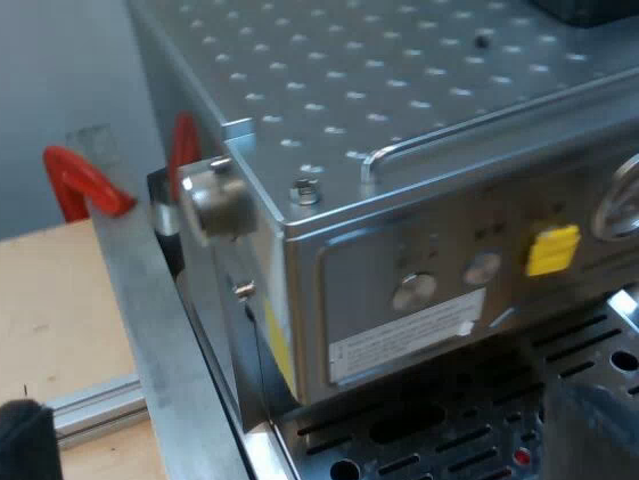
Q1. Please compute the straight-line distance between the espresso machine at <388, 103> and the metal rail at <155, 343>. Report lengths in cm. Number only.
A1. 32.7

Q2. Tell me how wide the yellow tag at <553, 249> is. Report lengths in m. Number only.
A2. 0.019

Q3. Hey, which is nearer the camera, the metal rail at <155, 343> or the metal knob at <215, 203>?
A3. metal knob

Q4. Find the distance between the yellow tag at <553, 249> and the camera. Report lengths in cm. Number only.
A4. 26.7

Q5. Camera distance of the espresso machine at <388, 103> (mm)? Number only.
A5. 260

